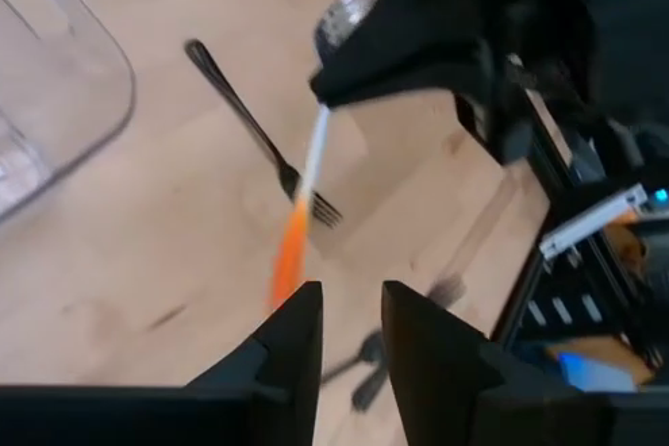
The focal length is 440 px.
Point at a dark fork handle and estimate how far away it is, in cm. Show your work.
Location: (199, 54)
Edge pixels: (189, 40), (279, 168)
Apparent span = sqrt((279 - 189)**2 + (168 - 40)**2) = 156 px
Actual span ~ 11.7 cm
Distance from the camera = focal length * actual span / apparent span = 440 * 11.7 / 156 = 33.0 cm
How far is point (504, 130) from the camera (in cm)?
23.4
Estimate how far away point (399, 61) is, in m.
0.202
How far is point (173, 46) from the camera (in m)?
0.316
